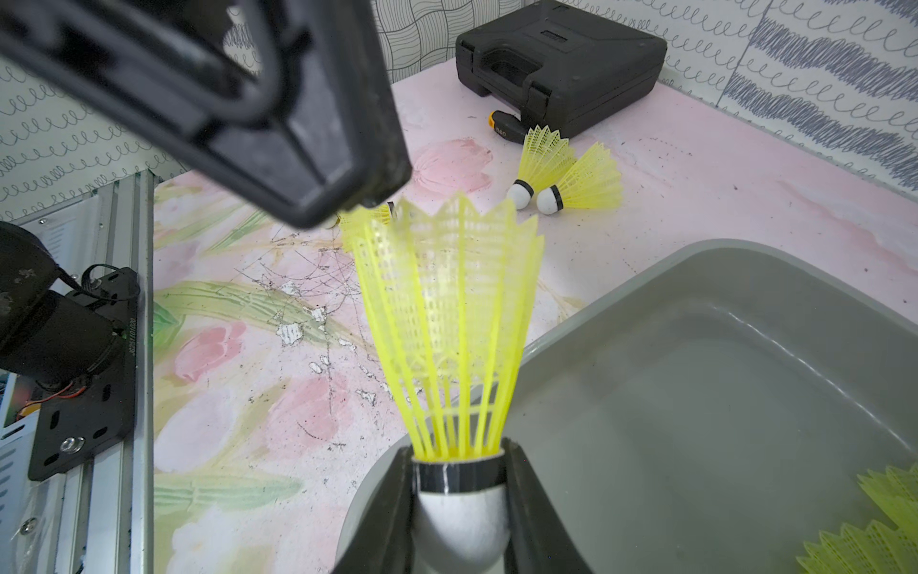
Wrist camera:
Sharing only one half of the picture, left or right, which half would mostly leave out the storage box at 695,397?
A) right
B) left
B

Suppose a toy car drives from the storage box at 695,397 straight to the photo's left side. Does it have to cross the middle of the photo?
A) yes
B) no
A

